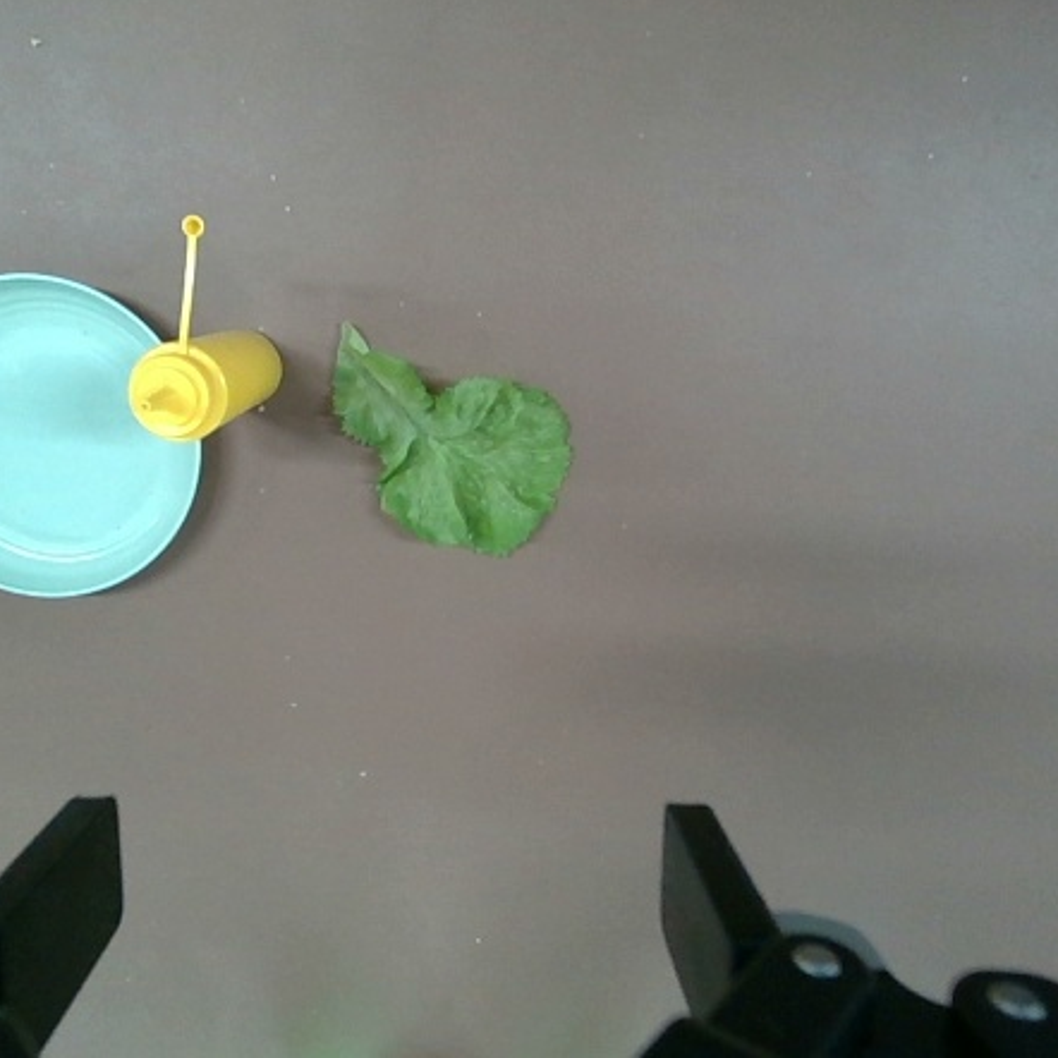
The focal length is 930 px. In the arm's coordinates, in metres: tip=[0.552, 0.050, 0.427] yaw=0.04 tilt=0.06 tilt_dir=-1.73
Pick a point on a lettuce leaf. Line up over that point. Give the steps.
Lettuce leaf: at (470, 465)
Where the gripper would land: (444, 467)
Gap right in the image ≈ 0.016 m
Gap up in the image ≈ 0.000 m
Image right, in the arm's axes = (cos(yaw), sin(yaw)) = (cos(0.04), sin(0.04)) = (0.999, 0.040)
Image up, in the arm's axes = (-sin(yaw), cos(yaw)) = (-0.040, 0.999)
Move = gap right × image right + gap up × image up = 0.016 × (0.999, 0.040) + 0.000 × (-0.040, 0.999) = (0.016, 0.001) m
Target = tip + move = (0.552, 0.050) + (0.016, 0.001) = (0.568, 0.051) m
Distance to move = √(0.016² + 0.001²) = 0.016 m
Lined up to begin with (within 0.02 m)? 0.016 < 0.02, so yes
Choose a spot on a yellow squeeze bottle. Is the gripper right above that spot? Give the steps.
Yellow squeeze bottle: at (207, 381)
Where the gripper would land: (444, 467)
Gap right in the image ≈ -0.107 m
Gap up in the image ≈ 0.062 m
Image right, in the arm's axes = (cos(yaw), sin(yaw)) = (cos(0.04), sin(0.04)) = (0.999, 0.040)
Image up, in the arm's axes = (-sin(yaw), cos(yaw)) = (-0.040, 0.999)
Move = gap right × image right + gap up × image up = -0.107 × (0.999, 0.040) + 0.062 × (-0.040, 0.999) = (-0.109, 0.058) m
Target = tip + move = (0.552, 0.050) + (-0.109, 0.058) = (0.443, 0.108) m
Distance to move = √((-0.109)² + 0.058²) = 0.123 m
Lined up (within 0.02 m)? 0.123 ≥ 0.02, so no
